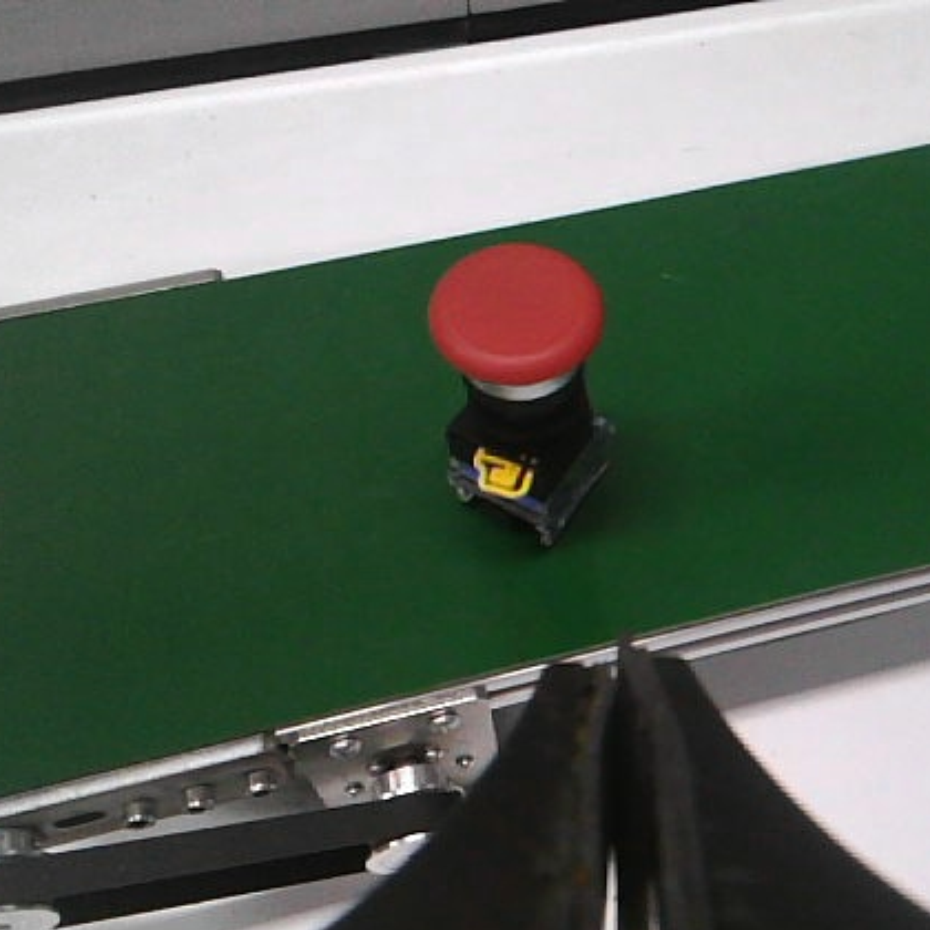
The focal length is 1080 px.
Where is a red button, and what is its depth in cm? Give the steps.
Position in the image: (514, 308)
Opposite edges: (430, 314), (603, 314)
Size in pixels = 603 − 430 = 173 px
Actual size ≈ 3.6 cm
Distance from the camera = focal length × actual size ÷ size in pixels = 1080 × 3.6 ÷ 173 = 22.5 cm
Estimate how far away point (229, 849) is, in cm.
26.2
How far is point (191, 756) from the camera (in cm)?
26.1
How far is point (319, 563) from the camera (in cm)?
28.8
